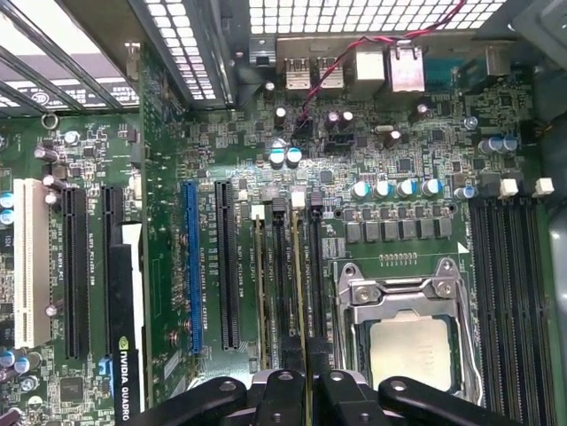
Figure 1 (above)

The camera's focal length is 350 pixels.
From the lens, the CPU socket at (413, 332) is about 7.4 inches away.
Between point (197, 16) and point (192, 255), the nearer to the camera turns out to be point (197, 16).
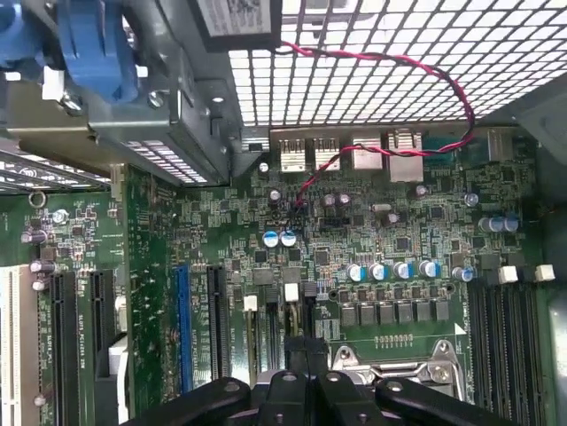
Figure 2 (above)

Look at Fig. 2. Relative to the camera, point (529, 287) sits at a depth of 7.5 inches.
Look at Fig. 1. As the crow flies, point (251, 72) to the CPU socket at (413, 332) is 6.5 inches.
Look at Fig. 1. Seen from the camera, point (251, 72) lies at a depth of 7.4 inches.
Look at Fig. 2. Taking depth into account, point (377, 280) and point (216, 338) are 3.7 inches apart.
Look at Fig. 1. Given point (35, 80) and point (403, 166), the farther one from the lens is point (403, 166).
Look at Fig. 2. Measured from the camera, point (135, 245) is 5.0 inches away.
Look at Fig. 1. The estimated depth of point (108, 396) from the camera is 7.3 inches.
